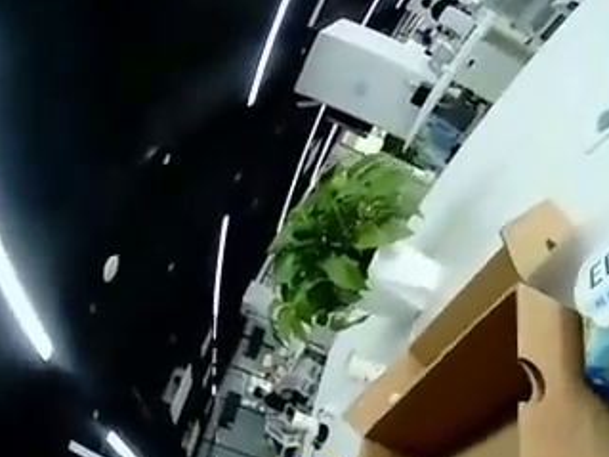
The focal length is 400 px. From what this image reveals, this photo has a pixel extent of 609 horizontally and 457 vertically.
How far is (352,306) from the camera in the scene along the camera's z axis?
28.01 inches

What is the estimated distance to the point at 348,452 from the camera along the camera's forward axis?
78.6cm

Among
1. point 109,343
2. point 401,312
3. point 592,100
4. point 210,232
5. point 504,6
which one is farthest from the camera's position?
point 210,232

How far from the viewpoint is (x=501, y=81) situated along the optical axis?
2.784m

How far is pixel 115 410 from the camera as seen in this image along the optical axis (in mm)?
3824

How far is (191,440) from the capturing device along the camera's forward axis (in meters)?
5.414

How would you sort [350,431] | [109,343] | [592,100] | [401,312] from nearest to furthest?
[592,100]
[401,312]
[350,431]
[109,343]

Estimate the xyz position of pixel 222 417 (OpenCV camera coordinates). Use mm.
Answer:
(-1406, 2718, 5661)

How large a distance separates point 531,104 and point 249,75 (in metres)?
4.095

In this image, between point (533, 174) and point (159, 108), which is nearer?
point (533, 174)

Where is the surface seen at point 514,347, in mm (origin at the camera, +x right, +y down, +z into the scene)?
(152, 83, 255)

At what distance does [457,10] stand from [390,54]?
1.069m

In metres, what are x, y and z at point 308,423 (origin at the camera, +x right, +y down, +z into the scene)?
(-0.014, 0.774, 1.509)

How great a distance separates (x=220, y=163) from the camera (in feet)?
15.277

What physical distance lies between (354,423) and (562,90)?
60.2 cm

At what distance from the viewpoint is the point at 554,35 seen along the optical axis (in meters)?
0.769

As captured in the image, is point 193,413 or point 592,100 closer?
point 592,100

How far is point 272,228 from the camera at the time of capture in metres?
6.465

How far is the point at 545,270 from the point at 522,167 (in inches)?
10.33

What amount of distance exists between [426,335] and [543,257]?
27.0 centimetres

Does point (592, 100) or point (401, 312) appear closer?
point (592, 100)

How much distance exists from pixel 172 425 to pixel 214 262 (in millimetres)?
2344

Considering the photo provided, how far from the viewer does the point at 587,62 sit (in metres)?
0.506
